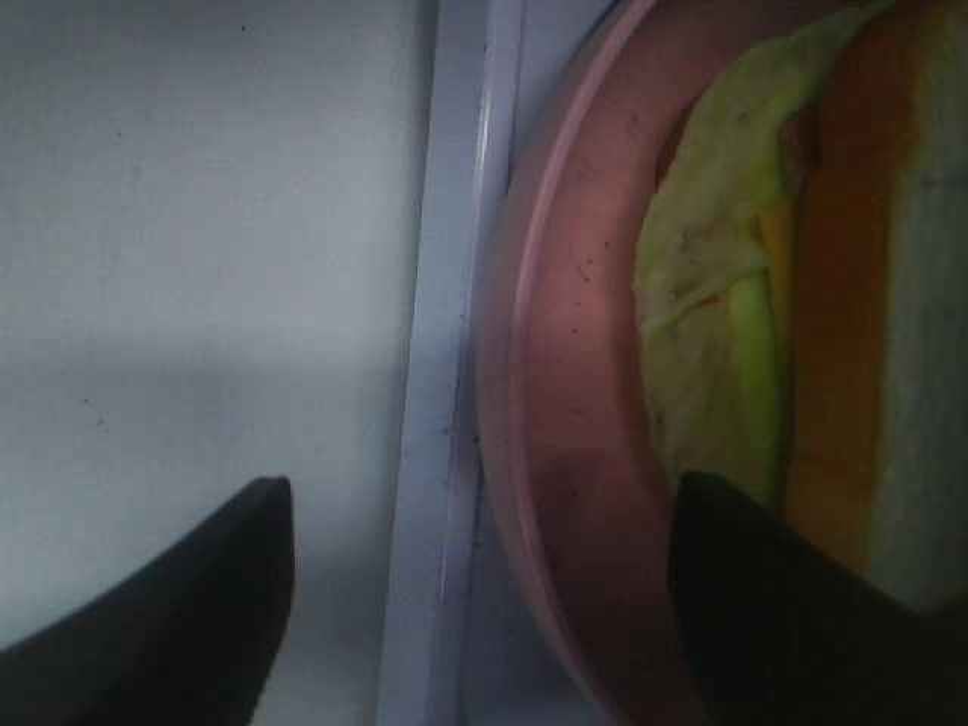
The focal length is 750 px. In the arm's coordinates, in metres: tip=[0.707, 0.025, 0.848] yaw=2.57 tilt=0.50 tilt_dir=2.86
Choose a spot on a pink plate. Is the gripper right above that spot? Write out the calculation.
Pink plate: pixel (577, 487)
Where the gripper would land: (307, 376)
Offset right in the picture ≈ 0.048 m
Offset up in the picture ≈ -0.020 m
Picture right, in the arm's axes = (cos(yaw), sin(yaw)) = (cos(2.57), sin(2.57)) = (-0.841, 0.541)
Picture up, in the arm's axes = (-sin(yaw), cos(yaw)) = (-0.541, -0.841)
Move = offset right × picture right + offset up × picture up = 0.048 × (-0.841, 0.541) + (-0.020) × (-0.541, -0.841) = (-0.030, 0.043) m
New position = tip + move = (0.707, 0.025) + (-0.030, 0.043) = (0.677, 0.068) m
Length of the move = √((-0.030)² + 0.043²) = 0.052 m
Lined up (within 0.02 m)? 0.052 ≥ 0.02, so no
